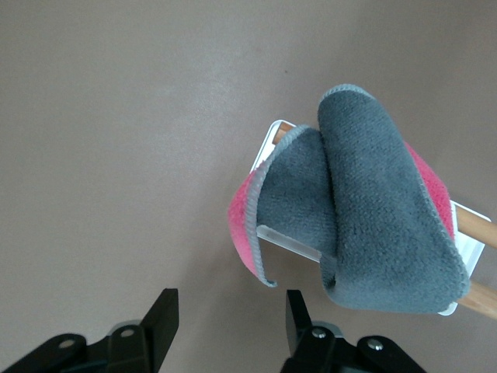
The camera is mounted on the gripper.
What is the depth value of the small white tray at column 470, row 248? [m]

Looks like 0.29 m.

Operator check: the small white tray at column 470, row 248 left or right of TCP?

It's right for the small white tray at column 470, row 248.

